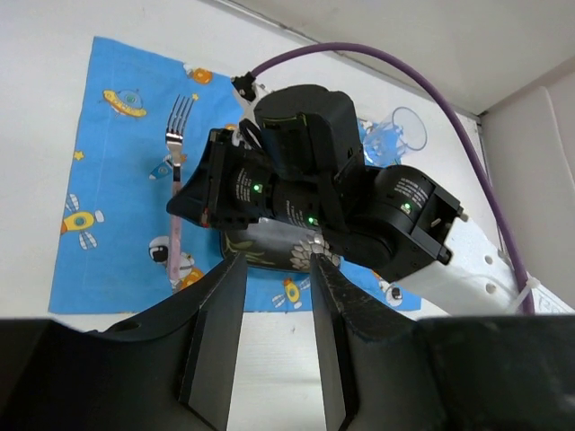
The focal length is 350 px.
The nearer to the camera, of the blue cartoon-print cloth mat at (x=108, y=180) and pixel (x=291, y=127), is pixel (x=291, y=127).
Between pixel (x=533, y=121) and pixel (x=447, y=211), the lens is nearest to pixel (x=447, y=211).
Depth-wise, pixel (x=464, y=203) exceeds pixel (x=76, y=26) by 325 mm.
Relative to the camera, pixel (x=443, y=248) sits at a depth of 252 mm.
Seen from the camera, pixel (x=146, y=114) lies at a depth of 469 mm.
